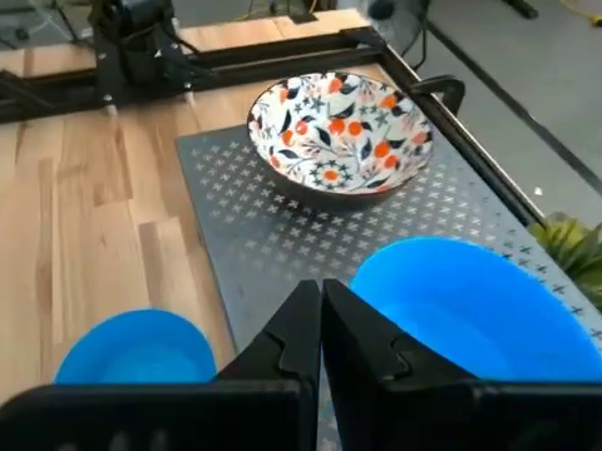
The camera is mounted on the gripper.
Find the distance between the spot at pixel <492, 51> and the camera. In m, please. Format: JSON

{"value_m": 2.584}

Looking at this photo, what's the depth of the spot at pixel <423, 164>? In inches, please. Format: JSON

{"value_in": 9.9}

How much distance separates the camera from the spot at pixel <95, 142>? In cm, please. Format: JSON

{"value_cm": 52.4}

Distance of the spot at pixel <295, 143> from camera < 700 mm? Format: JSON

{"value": true}

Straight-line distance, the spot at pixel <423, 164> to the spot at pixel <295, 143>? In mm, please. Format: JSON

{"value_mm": 103}

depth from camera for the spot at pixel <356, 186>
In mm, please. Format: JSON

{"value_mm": 300}

